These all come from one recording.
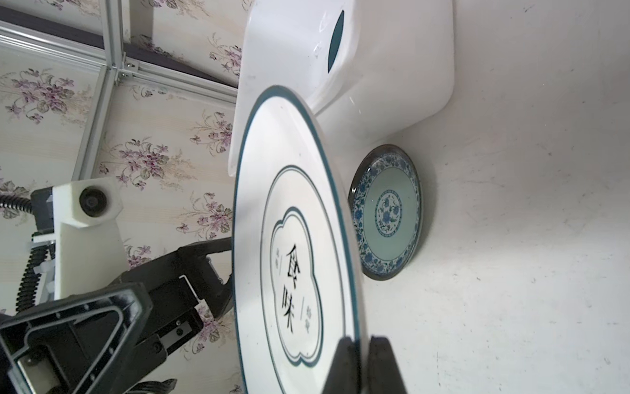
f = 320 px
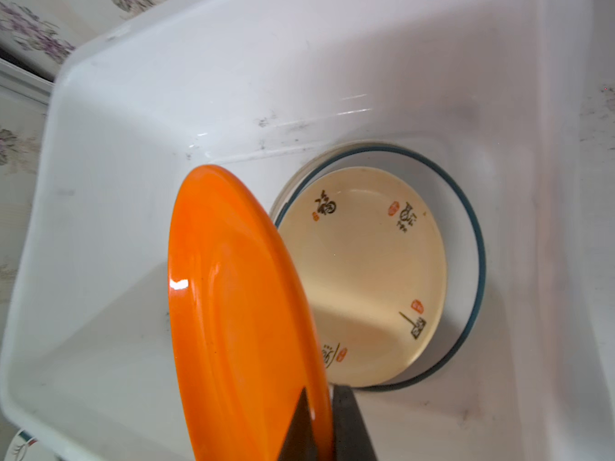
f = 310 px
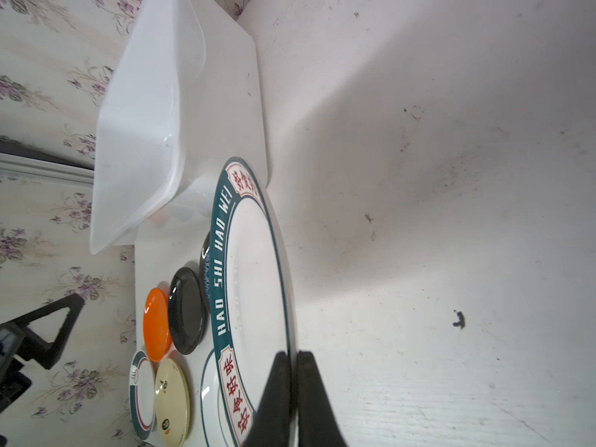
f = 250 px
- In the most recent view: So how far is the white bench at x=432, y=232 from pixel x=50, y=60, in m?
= 0.780
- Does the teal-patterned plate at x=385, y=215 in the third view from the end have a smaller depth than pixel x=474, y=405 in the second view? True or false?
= False.
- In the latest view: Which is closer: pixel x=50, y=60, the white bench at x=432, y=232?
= white bench at x=432, y=232
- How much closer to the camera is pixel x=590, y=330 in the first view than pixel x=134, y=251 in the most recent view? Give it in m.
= 0.630
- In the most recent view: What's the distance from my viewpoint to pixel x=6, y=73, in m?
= 0.515
